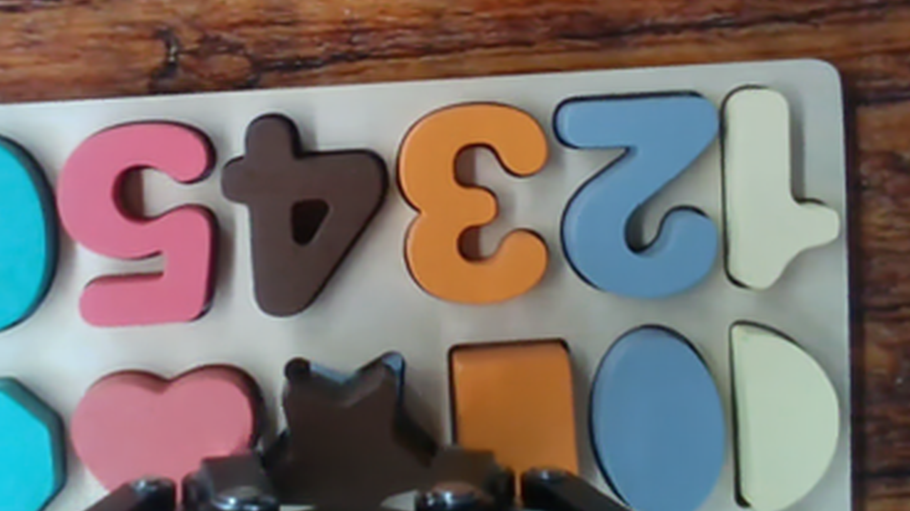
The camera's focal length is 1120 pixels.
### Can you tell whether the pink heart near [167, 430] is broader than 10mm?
Yep

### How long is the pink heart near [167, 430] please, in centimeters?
The real-world length of the pink heart near [167, 430] comes to approximately 4.2cm.

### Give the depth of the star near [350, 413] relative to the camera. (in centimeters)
The star near [350, 413] appears at a camera distance of 21.9cm.

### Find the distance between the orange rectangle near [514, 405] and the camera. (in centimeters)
The orange rectangle near [514, 405] appears at a camera distance of 24.8cm.

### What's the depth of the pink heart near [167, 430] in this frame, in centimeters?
Along the camera's viewing axis, the pink heart near [167, 430] is 24.9cm out.

